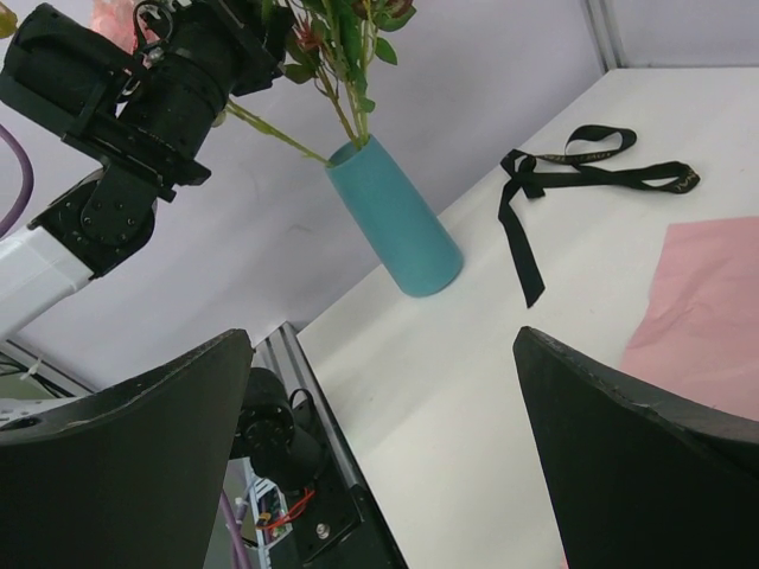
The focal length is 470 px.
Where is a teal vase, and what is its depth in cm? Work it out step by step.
Location: (412, 243)
Edges: (345, 145), (443, 288)
Size in the image = √((443 - 345)² + (288 - 145)²) = 173 px
Real size ≈ 22.1 cm
Distance from the camera = focal length · real size / size in the image = 470 · 22.1 / 173 = 60.0 cm
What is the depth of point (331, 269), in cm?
78.1
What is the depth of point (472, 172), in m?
0.800
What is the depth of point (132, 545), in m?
0.082
